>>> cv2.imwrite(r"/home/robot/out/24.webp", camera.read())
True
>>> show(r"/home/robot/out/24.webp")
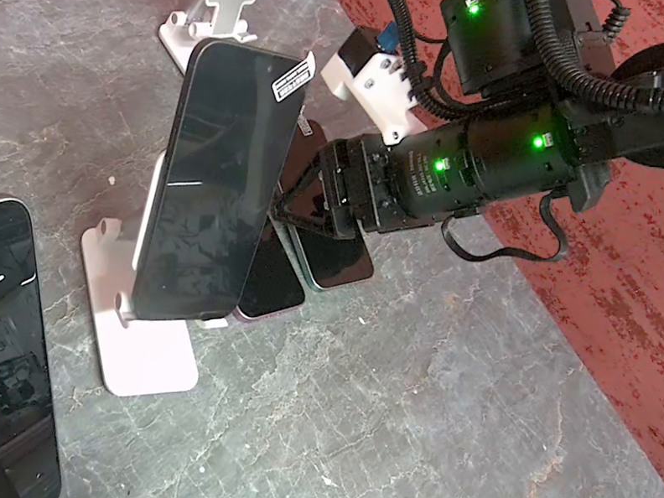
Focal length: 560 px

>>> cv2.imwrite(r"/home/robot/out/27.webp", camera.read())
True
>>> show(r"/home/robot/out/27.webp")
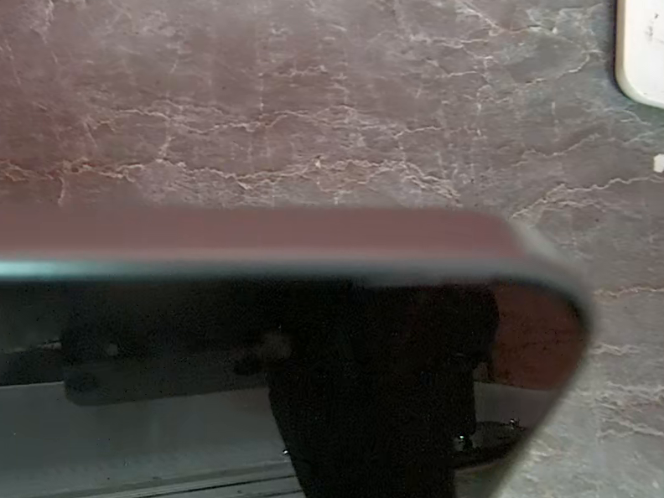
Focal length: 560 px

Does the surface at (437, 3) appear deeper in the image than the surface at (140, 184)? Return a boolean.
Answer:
true
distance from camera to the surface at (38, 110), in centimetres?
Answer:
17.0
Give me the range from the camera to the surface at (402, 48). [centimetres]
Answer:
22.3
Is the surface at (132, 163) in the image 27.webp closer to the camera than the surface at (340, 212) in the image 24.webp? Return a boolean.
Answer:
true
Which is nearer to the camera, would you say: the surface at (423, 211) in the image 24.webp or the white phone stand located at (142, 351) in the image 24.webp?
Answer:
white phone stand located at (142, 351) in the image 24.webp
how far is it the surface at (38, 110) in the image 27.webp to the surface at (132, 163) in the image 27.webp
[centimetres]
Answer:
3.6
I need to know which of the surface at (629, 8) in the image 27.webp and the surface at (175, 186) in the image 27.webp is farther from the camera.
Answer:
surface at (629, 8) in the image 27.webp
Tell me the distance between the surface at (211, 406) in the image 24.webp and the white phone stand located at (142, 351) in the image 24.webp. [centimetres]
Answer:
5.7
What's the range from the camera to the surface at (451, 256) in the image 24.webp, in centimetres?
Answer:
64.3
